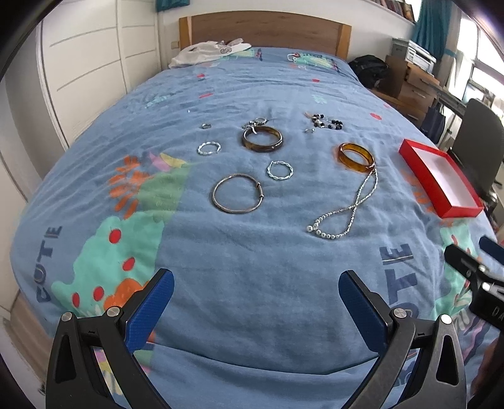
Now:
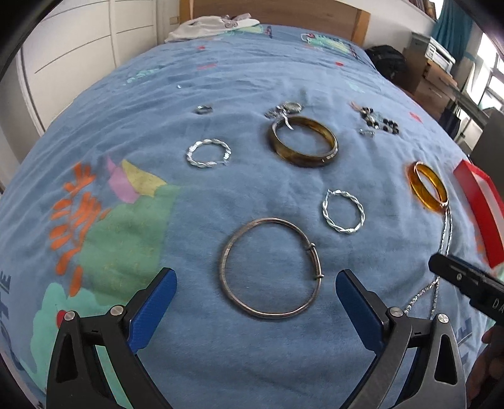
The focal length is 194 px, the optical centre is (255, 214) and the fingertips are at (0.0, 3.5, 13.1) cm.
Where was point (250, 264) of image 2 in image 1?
[227, 191]
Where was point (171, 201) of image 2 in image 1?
[189, 168]
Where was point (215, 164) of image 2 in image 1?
[212, 153]
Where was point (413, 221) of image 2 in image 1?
[330, 174]
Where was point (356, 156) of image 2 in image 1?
[295, 144]
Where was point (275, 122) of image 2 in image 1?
[246, 130]
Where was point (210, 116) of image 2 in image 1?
[209, 129]
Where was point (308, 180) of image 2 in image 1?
[261, 157]
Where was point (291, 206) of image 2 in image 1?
[249, 168]
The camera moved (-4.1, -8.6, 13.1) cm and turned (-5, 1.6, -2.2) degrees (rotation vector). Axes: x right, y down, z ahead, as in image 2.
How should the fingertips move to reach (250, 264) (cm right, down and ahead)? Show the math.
Match in image 1: (227, 191)
Lens distortion: small
With the camera's turn undone = (227, 191) rotated by (5, -1.6, 2.2) degrees = (222, 172)
Disparity in y = 172 - 264 = -92 px
Pixels from centre = 172 - 214 = -42 px
Depth = (focal length * move down - pixels from centre * move ahead) / disparity = (194 * (-8.6) - (-42) * 13.1) / (-92) = (-1668.4 - (-550.2)) / (-92) = -1118.2 / (-92) = 12.2 cm
Right of the camera = (x - centre x) * depth / focal length = (250 - 255) * 12.2 / 194 = -0.3 cm
Down from the camera = (y - centre y) * depth / focal length = (264 - 214) * 12.2 / 194 = 3.1 cm
Offset = (right, down, depth) - fingertips = (-0.3, 3.1, 12.2) - (0.0, 3.5, 13.1) = (-0.3, -0.4, -0.9) cm
Between the fingers? yes
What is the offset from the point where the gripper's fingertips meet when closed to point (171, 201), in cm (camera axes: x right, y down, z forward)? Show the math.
Match in image 1: (189, 168)
Lens distortion: too large to triangulate
Estimated depth ~ 13.6 cm
Right of the camera ~ -6.3 cm
Down from the camera ~ -1.0 cm
Offset = (right, down, depth) - fingertips = (-6.3, -1.0, 13.6) - (0.0, 3.5, 13.1) = (-6.3, -4.5, 0.5) cm
Between the fingers? no
